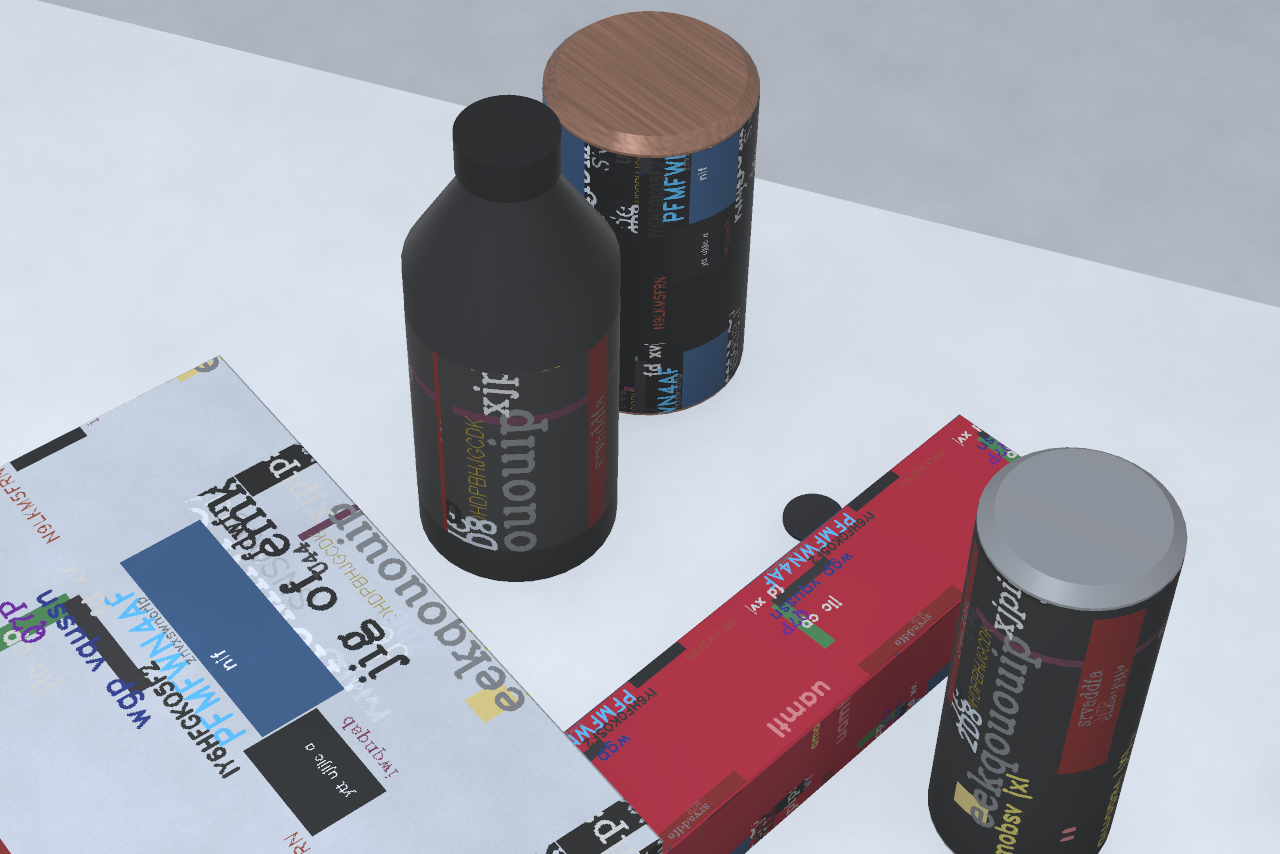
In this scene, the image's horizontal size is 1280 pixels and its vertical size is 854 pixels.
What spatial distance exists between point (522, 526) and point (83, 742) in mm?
157

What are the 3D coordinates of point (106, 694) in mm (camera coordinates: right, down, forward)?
(-144, 72, 698)

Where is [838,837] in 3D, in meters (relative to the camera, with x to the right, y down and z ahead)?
(0.057, 0.118, 0.742)

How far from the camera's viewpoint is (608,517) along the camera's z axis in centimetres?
80.9

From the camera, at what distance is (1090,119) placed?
1928 millimetres

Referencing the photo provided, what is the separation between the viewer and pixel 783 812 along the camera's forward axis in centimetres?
74.2

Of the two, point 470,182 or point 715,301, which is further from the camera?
point 715,301

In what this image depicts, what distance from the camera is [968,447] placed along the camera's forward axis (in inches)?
31.20

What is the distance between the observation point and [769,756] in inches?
28.14

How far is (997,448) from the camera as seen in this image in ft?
2.60

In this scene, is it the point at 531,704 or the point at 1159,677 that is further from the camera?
the point at 1159,677

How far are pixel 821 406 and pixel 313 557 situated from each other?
0.20m

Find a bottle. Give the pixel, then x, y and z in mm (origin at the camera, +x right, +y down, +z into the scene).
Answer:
(513, 352), at (-36, -21, 726)

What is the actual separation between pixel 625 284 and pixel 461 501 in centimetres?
8.6

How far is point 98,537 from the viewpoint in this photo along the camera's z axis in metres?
0.73

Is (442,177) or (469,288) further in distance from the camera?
(442,177)

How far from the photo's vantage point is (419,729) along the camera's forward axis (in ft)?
2.27

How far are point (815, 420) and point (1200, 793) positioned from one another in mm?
180
